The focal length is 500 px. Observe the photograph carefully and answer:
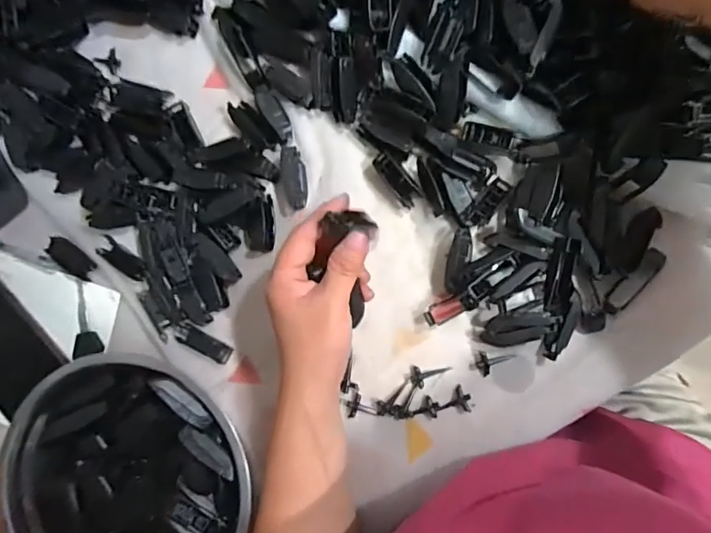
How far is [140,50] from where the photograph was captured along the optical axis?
453 millimetres

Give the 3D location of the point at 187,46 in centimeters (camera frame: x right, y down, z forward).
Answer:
(-14.3, -18.8, 44.7)

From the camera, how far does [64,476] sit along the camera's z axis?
15.89 inches

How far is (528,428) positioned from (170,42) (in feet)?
1.438

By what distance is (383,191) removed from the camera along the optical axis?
1.328 ft

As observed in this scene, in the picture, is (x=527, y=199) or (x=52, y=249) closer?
(x=527, y=199)

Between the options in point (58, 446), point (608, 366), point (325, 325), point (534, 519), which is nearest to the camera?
point (534, 519)

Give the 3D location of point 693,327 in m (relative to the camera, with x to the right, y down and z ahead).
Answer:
(0.250, 0.046, 0.352)

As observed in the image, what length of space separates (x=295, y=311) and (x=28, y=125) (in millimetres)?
303

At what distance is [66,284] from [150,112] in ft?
0.546

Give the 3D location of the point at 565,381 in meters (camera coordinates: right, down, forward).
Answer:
(0.161, 0.088, 0.366)

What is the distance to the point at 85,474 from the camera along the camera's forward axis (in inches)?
15.74

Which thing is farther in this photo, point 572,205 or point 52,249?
point 52,249

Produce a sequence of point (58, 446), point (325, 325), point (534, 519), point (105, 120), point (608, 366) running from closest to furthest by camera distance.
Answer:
point (534, 519)
point (325, 325)
point (608, 366)
point (58, 446)
point (105, 120)

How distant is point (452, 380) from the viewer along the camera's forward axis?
0.387 meters

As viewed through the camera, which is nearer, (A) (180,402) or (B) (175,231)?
(A) (180,402)

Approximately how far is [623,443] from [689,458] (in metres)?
0.056

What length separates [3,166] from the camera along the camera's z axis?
46.2cm

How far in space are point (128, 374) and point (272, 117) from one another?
234mm

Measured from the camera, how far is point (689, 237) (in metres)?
0.353

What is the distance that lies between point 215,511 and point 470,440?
21.1 cm

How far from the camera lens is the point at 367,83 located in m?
0.406

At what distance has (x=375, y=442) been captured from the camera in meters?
0.390
